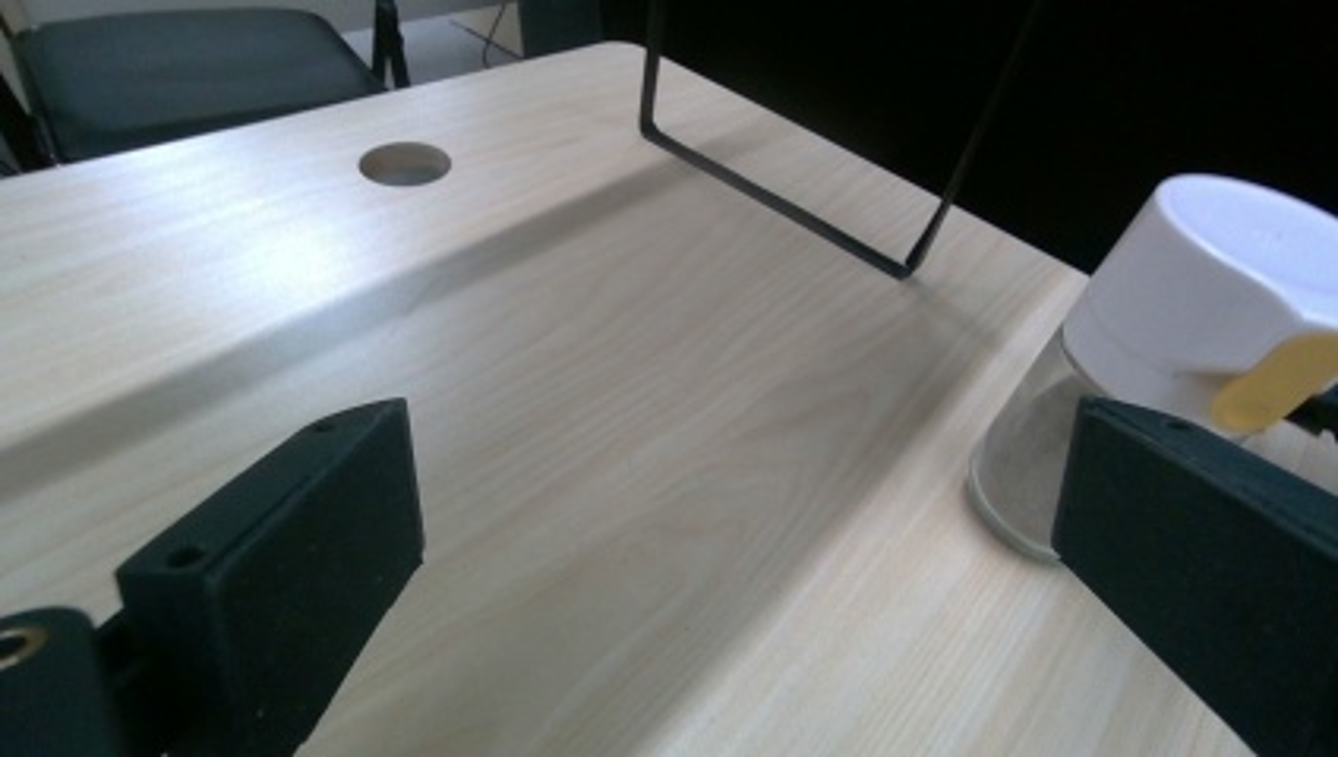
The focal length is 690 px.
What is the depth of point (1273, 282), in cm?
14.5
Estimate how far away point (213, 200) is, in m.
0.306
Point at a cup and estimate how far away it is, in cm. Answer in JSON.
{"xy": [1197, 339], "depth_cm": 15.9}
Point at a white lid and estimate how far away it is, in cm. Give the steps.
Pixel: (1213, 279)
Edges: (1123, 234), (1276, 345)
Apparent size = √((1276 - 1123)² + (345 - 234)²) = 189 px
Real size ≈ 4.2 cm
Distance = focal length · real size / apparent size = 690 · 4.2 / 189 = 15.3 cm
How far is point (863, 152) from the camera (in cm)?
44.4
